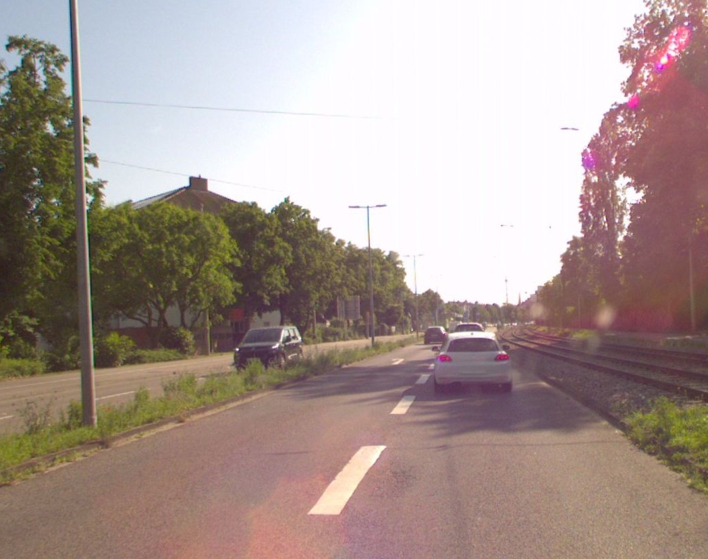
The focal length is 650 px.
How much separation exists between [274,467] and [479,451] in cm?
237

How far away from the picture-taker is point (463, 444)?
8167 millimetres

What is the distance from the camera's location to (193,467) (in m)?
7.71

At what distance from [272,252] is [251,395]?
42474 mm

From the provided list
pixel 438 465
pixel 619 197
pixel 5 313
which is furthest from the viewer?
pixel 619 197

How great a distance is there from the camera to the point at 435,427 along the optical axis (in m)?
9.78

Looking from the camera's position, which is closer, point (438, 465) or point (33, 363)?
point (438, 465)

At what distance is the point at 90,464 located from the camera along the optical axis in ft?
27.2

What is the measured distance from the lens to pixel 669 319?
43056mm

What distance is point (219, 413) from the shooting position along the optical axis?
42.6ft

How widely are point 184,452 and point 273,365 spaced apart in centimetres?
1266

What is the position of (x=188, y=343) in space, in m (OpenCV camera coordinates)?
(-9.82, 4.03, 43.13)

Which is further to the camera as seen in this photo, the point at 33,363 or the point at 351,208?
the point at 351,208

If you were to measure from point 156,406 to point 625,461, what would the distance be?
898 cm

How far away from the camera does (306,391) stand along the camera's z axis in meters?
16.8

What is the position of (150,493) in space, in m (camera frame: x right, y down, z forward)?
(-1.87, 2.03, 6.59)

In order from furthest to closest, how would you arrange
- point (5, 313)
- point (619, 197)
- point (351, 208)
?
point (619, 197) → point (351, 208) → point (5, 313)

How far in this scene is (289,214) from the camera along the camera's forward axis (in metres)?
64.1

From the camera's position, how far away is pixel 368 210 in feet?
131

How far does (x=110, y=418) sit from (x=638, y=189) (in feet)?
106

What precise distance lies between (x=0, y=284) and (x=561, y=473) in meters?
26.7

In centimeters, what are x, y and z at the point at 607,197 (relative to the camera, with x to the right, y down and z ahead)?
(2801, -891, 6874)

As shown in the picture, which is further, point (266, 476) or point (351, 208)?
point (351, 208)
